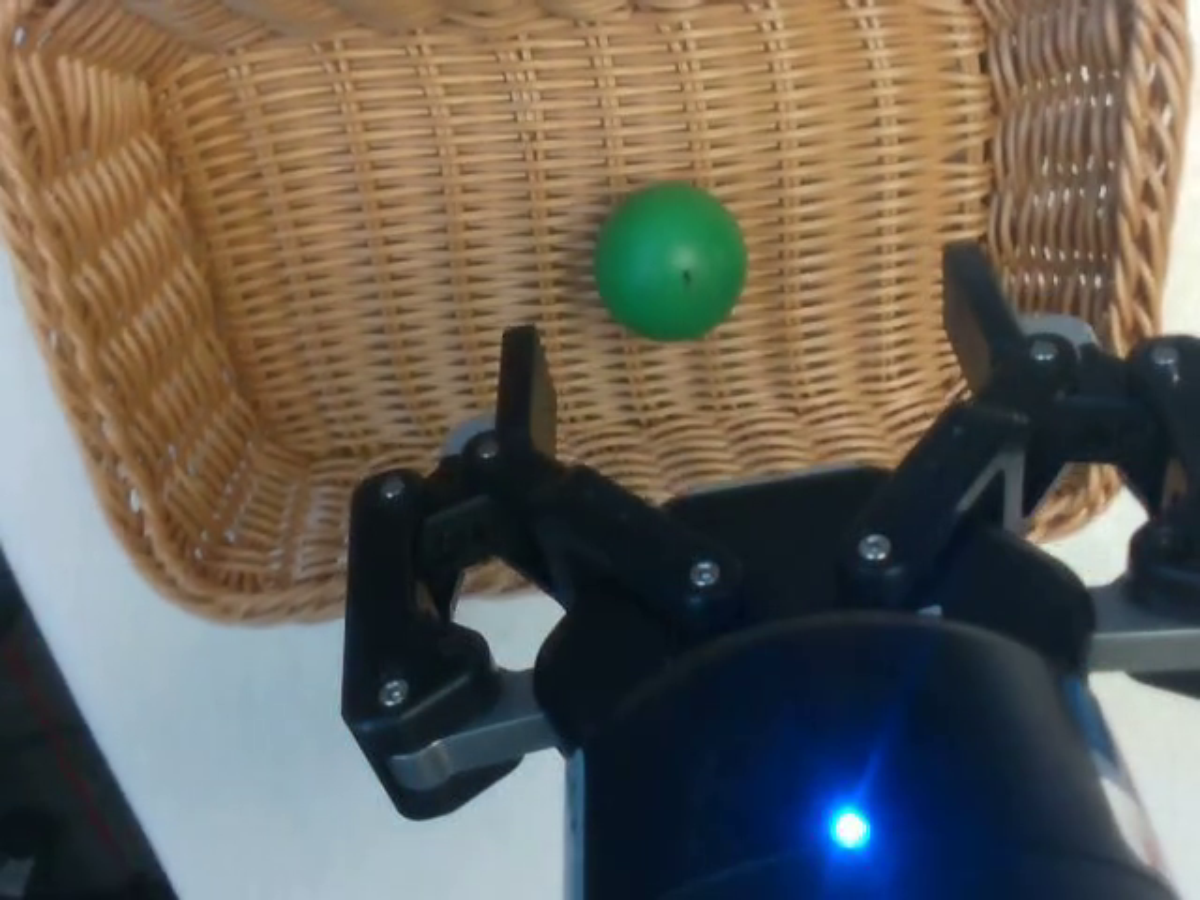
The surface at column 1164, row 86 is 4.8 cm above the table.
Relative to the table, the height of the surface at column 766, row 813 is 26.5 cm.
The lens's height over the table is 34.0 cm.
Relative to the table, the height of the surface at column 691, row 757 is 25.7 cm.
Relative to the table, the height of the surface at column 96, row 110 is 3.1 cm.
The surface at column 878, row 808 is 26.7 cm above the table.
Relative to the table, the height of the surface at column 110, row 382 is 5.3 cm.
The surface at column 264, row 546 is 3.8 cm above the table.
